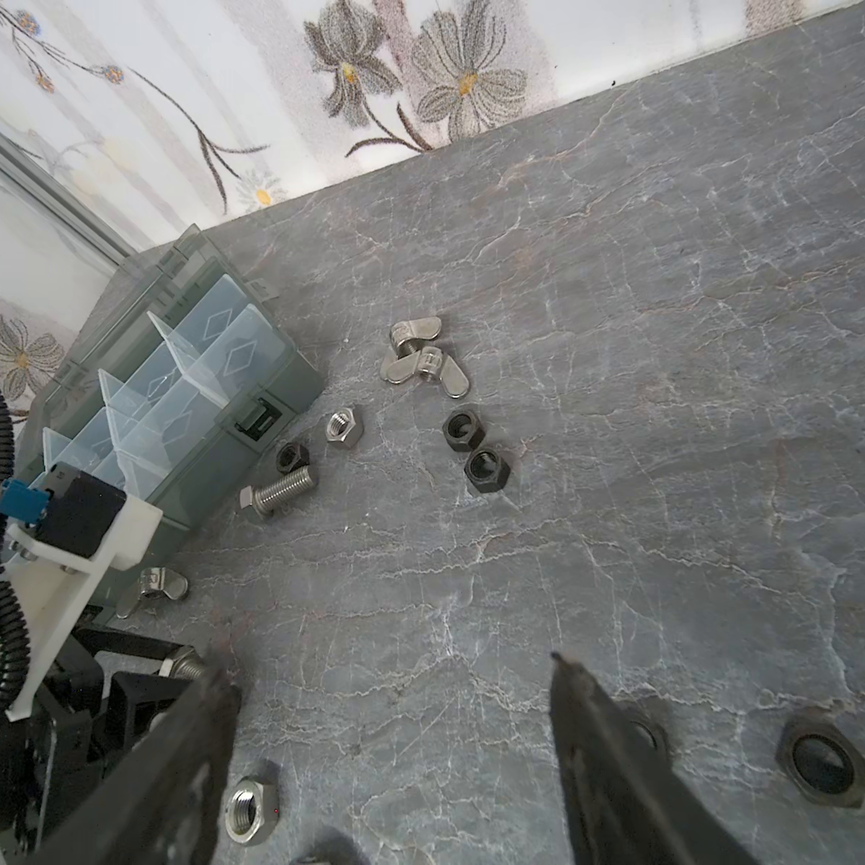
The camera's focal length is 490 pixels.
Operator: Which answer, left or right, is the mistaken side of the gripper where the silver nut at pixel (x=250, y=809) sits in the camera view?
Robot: right
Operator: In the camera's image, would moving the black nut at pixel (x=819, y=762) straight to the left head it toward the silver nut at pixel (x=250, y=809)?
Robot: yes
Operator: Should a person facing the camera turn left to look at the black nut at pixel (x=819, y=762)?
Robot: yes
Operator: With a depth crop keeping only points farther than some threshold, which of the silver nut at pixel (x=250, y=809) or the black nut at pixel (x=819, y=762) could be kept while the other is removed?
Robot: the silver nut
